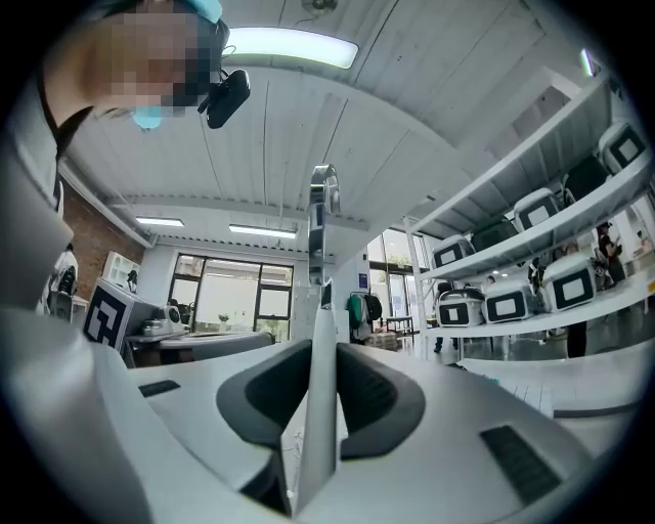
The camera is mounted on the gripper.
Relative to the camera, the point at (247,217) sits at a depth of 2.533 metres.
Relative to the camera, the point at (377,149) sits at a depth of 1.438 metres.
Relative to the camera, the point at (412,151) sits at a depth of 1.404 metres.
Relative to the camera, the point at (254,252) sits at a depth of 3.522 metres.
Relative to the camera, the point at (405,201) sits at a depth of 1.935 metres.
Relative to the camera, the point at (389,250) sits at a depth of 4.880 metres.
